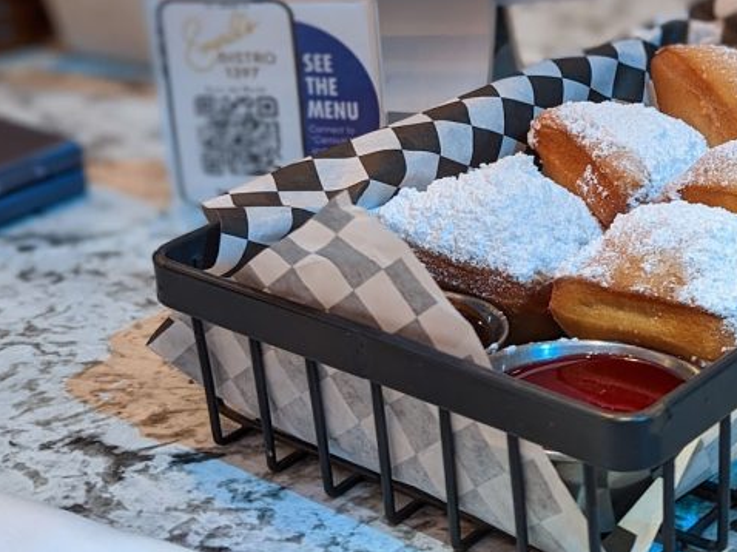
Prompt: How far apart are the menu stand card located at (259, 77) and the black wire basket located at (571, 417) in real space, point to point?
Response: around 26.5 centimetres

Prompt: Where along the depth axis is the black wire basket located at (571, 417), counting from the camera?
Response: around 55.2 centimetres

